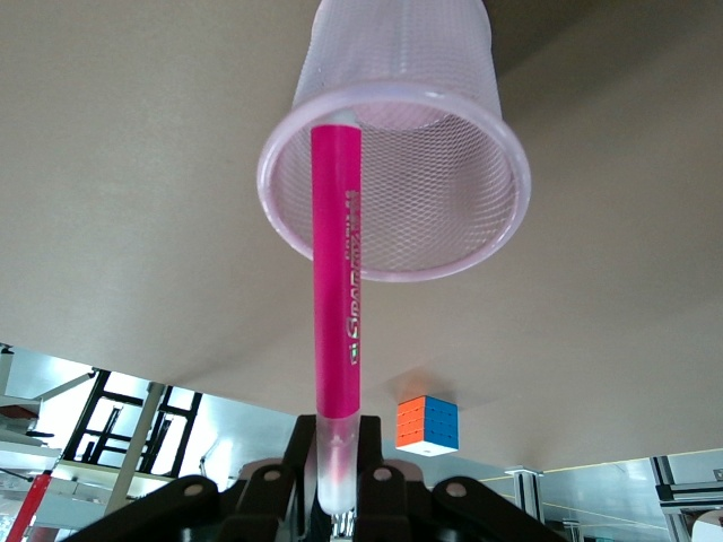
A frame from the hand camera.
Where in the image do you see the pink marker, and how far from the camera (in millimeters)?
(336,282), 126 millimetres
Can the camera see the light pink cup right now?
yes
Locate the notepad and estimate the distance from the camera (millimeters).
I can't find the notepad in this picture.
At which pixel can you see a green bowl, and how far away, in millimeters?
I can't spot any green bowl.
